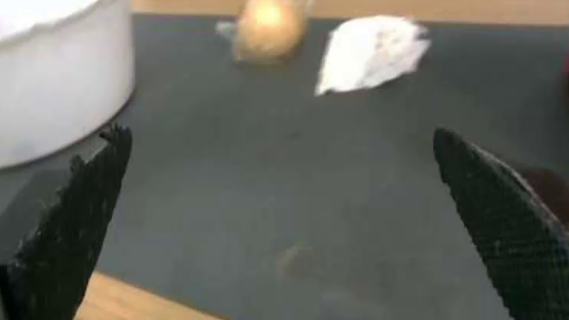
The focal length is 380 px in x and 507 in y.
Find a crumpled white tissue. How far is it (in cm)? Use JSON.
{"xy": [373, 50], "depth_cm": 40.1}
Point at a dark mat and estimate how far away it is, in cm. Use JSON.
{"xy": [272, 171], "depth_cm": 29.7}
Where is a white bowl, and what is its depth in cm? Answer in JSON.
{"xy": [17, 62], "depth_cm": 29.1}
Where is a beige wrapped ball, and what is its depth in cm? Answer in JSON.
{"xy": [269, 20], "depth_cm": 42.5}
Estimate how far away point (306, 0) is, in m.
0.612
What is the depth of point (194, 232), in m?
0.260
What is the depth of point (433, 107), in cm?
33.8
